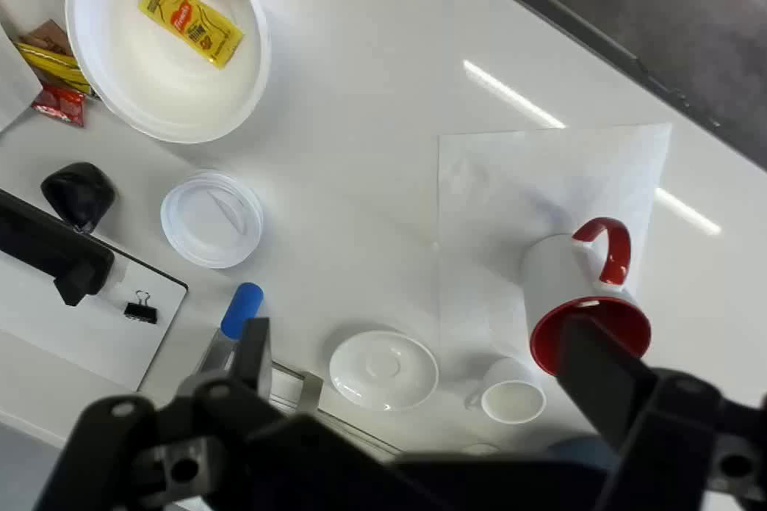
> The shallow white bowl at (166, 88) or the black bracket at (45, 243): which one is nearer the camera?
the shallow white bowl
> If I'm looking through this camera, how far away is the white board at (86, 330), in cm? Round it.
about 66 cm
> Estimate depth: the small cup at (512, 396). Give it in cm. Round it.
about 58 cm
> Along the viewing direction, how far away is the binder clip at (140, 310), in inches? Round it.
about 24 in
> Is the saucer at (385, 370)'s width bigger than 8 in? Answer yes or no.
no
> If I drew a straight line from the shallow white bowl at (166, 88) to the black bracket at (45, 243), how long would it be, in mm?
about 229 mm
